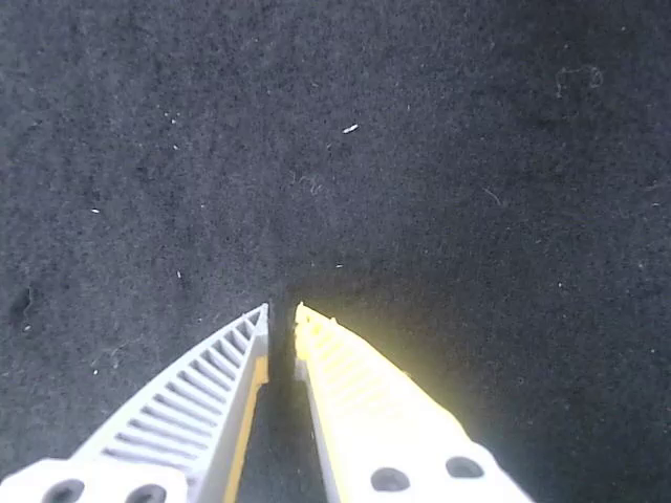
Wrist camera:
**I'd like to know the distance between the spot at pixel (67,165) and the spot at pixel (216,221). (Unit: centimetres) A rough figure will do.**
About 4 centimeters.

**Say the depth of the spot at pixel (67,165). (Unit: centimetres) A rough figure will do.**
About 13 centimeters.

**Looking at this photo, what's the depth of the spot at pixel (529,171) in centimetres? A rough figure will do.**
About 13 centimeters.

**Report the point-to-point distance between the spot at pixel (99,36) and the spot at pixel (62,148). (Unit: centimetres) A rough figure will do.**
About 3 centimeters.

